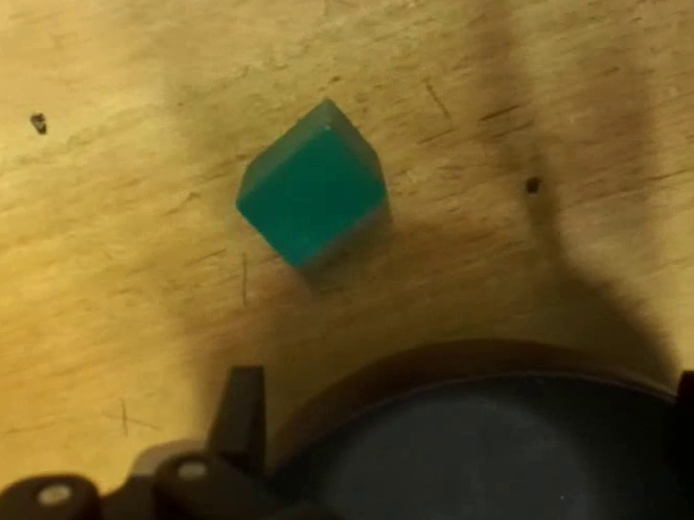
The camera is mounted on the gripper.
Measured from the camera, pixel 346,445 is 0.247 metres away.
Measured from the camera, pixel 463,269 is 0.238 metres away.
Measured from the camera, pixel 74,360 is 0.246 metres away.
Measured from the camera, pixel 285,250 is 0.197 metres away.
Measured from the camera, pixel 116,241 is 0.232 metres away.
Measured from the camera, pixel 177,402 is 0.253 metres away.
